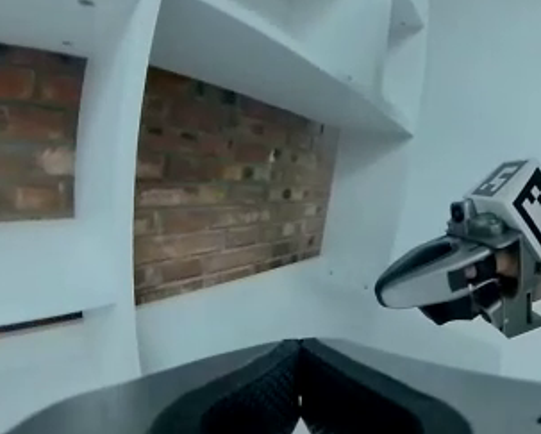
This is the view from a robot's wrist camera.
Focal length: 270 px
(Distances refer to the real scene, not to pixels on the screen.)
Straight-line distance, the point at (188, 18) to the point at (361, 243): 737 millimetres.
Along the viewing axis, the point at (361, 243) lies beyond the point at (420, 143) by 140 millimetres.
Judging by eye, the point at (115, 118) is 184 millimetres from the camera.
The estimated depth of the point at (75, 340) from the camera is 384 millimetres.
